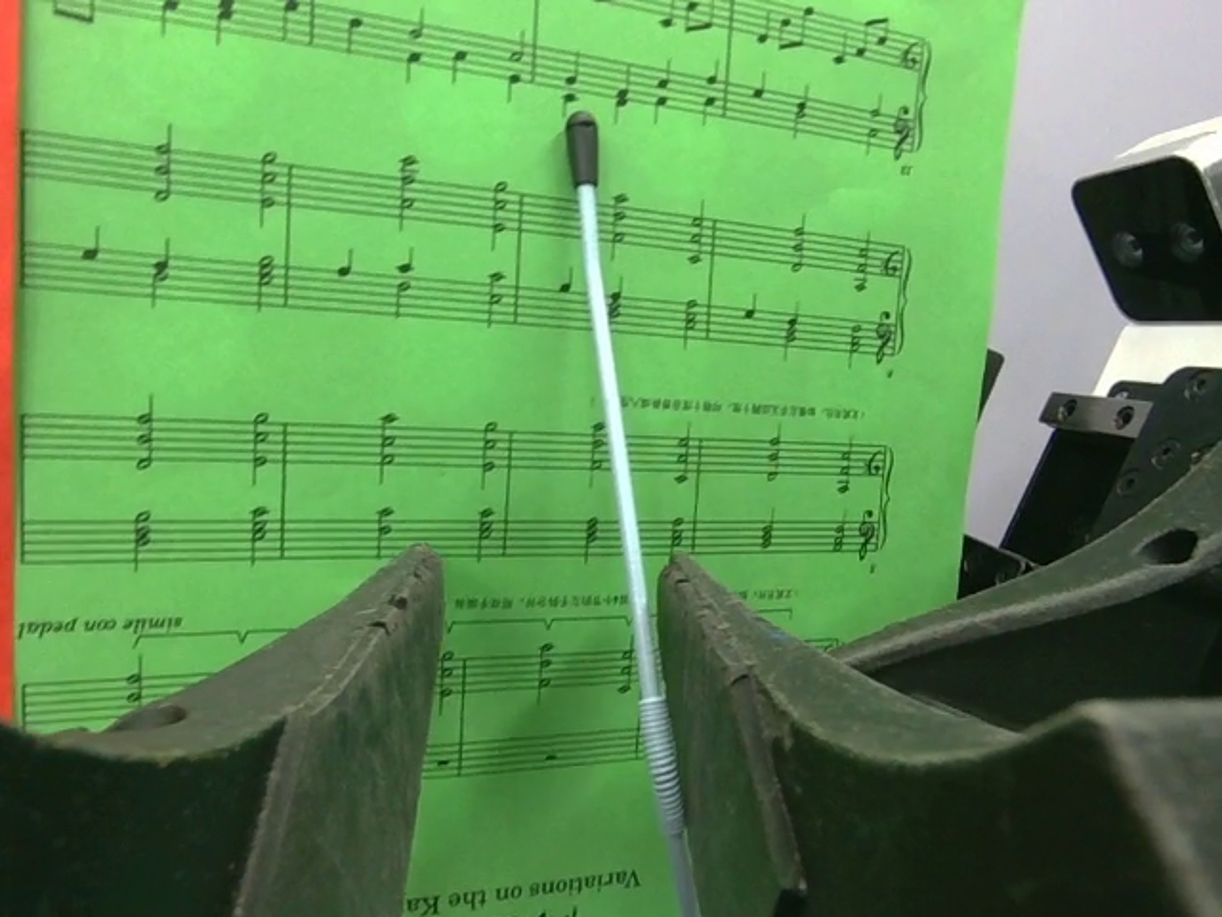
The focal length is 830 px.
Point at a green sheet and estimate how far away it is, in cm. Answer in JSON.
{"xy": [308, 367], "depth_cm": 13.9}
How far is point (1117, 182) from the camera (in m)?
0.20
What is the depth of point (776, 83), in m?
0.16
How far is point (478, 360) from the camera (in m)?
0.15
